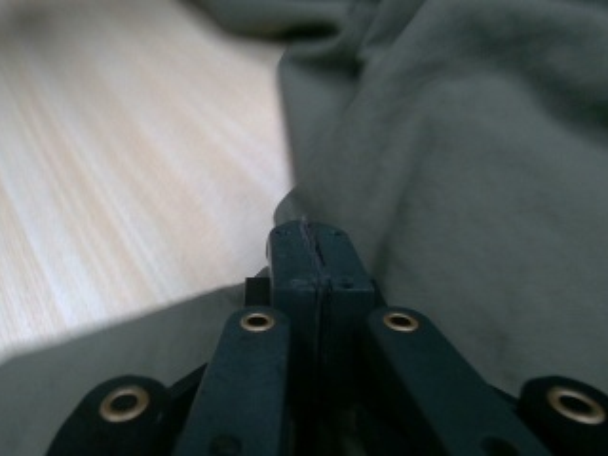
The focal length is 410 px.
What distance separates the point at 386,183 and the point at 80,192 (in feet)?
0.375

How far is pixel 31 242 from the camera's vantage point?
0.459 feet

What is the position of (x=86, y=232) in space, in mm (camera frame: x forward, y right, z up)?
(144, -79, -2)

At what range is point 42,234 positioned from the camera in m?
0.142

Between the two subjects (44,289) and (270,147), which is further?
(270,147)

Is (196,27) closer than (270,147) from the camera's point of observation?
No

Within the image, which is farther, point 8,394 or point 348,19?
point 348,19

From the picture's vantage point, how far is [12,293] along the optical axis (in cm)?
12.9

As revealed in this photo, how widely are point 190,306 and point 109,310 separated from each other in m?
0.031

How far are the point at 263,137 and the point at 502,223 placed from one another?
0.327 feet

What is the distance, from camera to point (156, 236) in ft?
0.476

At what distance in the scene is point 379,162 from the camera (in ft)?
0.447

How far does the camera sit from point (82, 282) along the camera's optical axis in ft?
0.438

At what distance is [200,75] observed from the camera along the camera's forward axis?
195mm

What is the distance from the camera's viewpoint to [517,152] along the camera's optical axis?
13.1 cm

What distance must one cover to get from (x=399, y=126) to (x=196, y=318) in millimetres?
93

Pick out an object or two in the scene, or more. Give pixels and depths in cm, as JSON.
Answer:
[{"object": "fabric", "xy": [512, 190], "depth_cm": 12.1}]

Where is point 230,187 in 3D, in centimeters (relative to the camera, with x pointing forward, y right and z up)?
(15.9, -2.9, 1.6)
